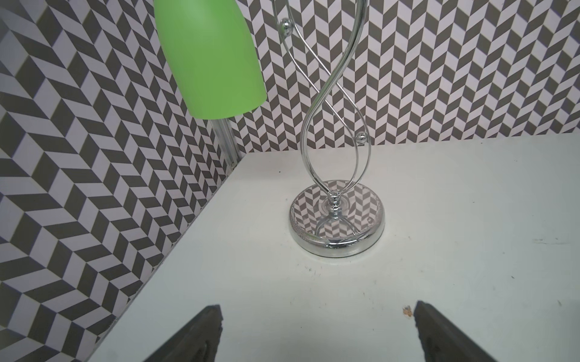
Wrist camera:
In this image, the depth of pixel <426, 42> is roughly 39.1cm.
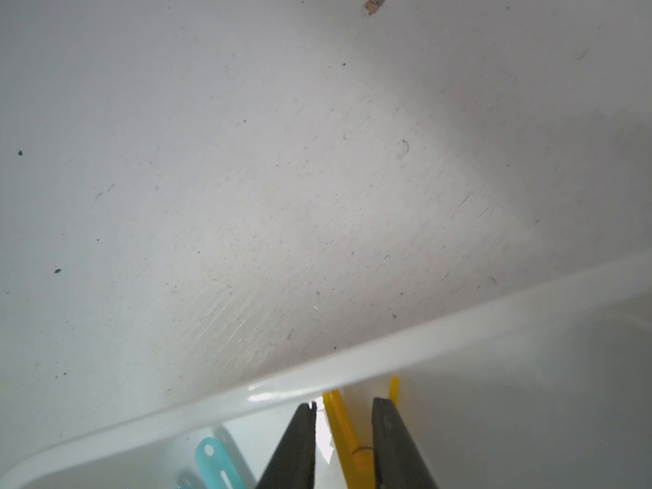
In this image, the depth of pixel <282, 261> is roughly 12.5cm.
